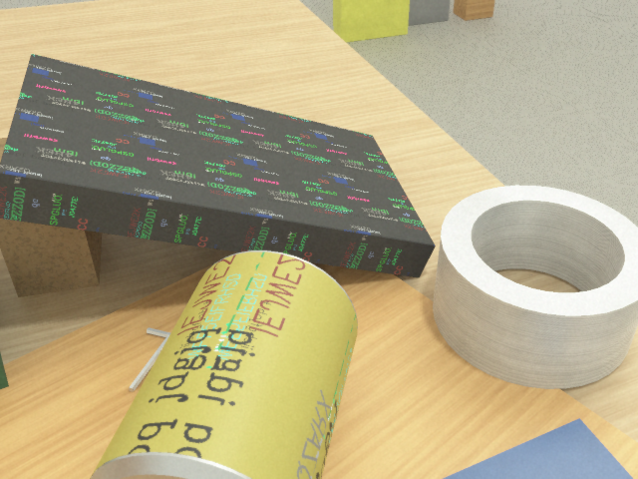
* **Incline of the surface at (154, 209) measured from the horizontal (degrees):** 90
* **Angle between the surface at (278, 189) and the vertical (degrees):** 70
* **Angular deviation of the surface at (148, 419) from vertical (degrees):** 62
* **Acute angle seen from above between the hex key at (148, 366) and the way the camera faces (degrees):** 20
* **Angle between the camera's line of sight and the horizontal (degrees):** 37
